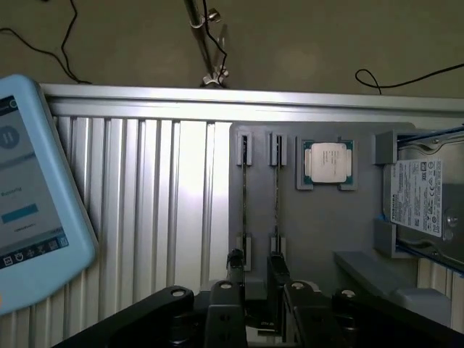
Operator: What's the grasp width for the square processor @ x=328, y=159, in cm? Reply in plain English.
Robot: Measured across, the square processor @ x=328, y=159 comes to 4.9 centimetres.
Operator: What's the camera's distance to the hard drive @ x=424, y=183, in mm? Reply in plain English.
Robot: In camera coordinates, the hard drive @ x=424, y=183 has a depth of 232 millimetres.
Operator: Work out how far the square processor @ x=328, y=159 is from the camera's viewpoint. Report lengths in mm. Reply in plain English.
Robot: In this image, the depth of the square processor @ x=328, y=159 is roughly 296 millimetres.
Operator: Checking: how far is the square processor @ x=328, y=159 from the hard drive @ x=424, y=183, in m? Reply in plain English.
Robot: The direct distance between the square processor @ x=328, y=159 and the hard drive @ x=424, y=183 works out to 0.089 metres.
